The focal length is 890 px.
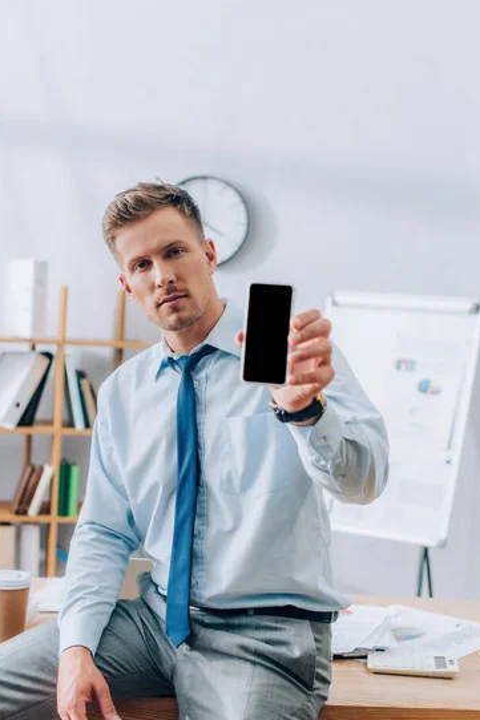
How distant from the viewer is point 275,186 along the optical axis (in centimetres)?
363

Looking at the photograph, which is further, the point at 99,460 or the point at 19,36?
the point at 19,36

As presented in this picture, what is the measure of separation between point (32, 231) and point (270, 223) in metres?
0.97

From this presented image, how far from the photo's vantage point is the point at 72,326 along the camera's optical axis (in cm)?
363

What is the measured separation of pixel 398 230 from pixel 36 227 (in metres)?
1.46

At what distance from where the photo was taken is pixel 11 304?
3415mm

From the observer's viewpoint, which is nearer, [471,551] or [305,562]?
[305,562]

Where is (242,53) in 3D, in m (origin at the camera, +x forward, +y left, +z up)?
(3.60, -0.01, 1.23)

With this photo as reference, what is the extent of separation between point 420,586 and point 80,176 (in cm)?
207

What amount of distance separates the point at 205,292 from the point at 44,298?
75.5 inches

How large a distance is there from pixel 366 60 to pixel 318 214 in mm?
637

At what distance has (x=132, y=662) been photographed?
1.46 m

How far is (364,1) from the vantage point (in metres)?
3.57

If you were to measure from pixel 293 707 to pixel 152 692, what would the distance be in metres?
0.27

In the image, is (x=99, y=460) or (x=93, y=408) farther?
(x=93, y=408)

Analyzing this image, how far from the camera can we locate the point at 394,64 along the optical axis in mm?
3583

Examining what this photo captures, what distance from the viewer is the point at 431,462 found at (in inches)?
120

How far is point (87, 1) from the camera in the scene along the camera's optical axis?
11.8ft

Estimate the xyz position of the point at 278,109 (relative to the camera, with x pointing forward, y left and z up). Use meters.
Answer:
(3.61, -0.16, 1.01)

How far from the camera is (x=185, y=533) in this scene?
1.47 meters

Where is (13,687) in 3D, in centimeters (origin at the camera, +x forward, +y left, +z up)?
(140, 36, -52)
